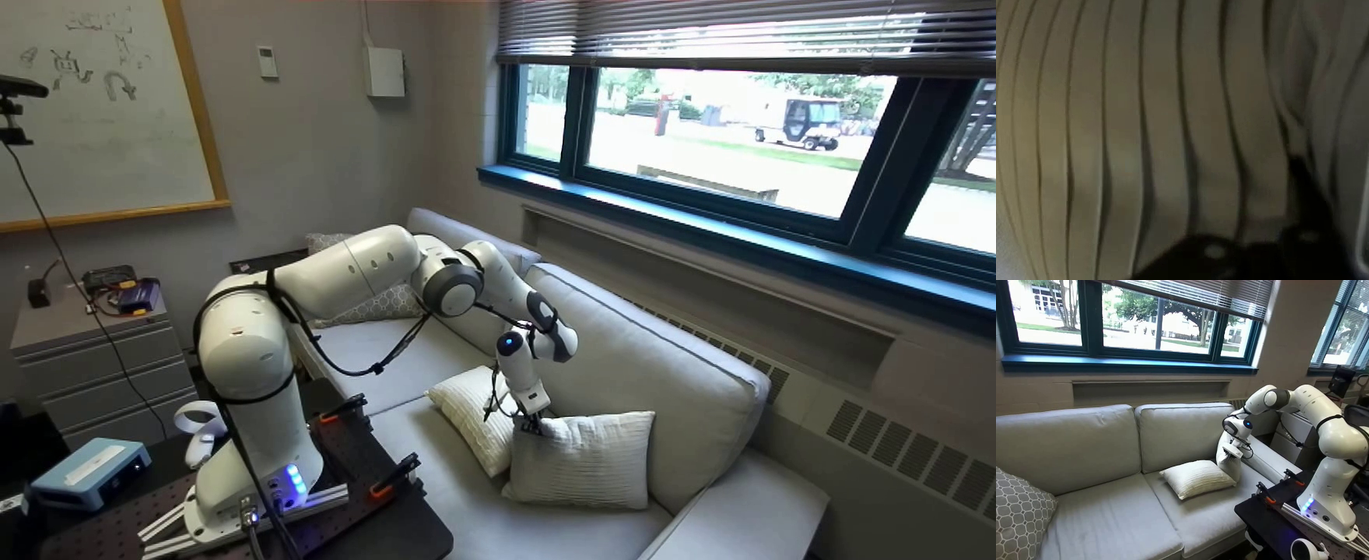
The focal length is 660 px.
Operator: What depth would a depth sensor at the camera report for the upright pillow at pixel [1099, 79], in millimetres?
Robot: 159 millimetres
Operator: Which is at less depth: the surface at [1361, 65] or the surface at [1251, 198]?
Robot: the surface at [1361, 65]
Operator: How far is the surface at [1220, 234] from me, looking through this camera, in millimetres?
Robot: 145 millimetres
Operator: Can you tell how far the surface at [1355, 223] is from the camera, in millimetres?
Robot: 119 millimetres
